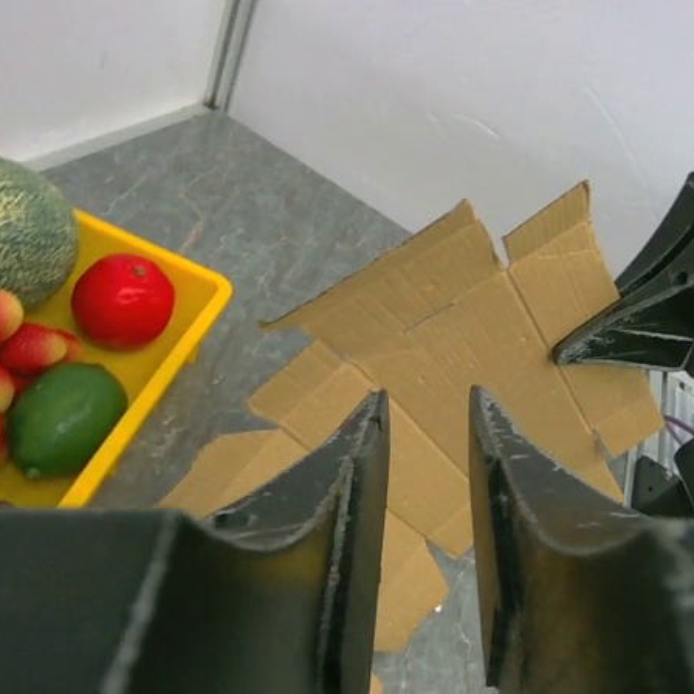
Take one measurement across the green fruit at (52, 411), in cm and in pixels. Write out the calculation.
True size ≈ 5.9 cm
Edges: (25, 390), (98, 448)
Size in the image = √((98 − 25)² + (448 − 390)²) = 93 px
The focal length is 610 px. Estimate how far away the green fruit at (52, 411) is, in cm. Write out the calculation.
Depth = focal length × true size / size in the image = 610 × 5.9 / 93 = 38.7 cm
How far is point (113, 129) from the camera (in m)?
0.720
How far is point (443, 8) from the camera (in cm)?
74.0
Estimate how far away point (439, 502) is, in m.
0.389
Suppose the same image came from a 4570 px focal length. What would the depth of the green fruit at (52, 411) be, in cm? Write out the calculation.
Depth = focal length × true size / size in the image = 4570 × 5.9 / 93 = 289.9 cm
